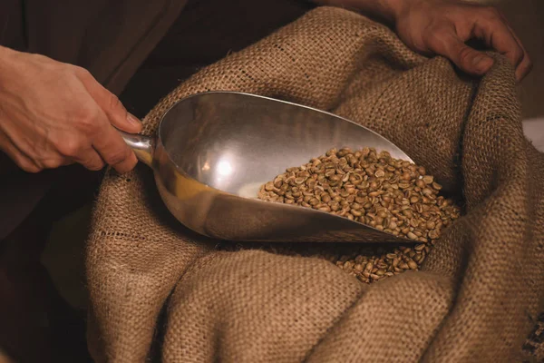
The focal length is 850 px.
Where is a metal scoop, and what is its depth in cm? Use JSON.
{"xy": [244, 160], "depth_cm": 73.7}
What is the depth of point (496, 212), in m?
0.610
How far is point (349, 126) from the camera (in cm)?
74.0
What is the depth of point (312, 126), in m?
0.745
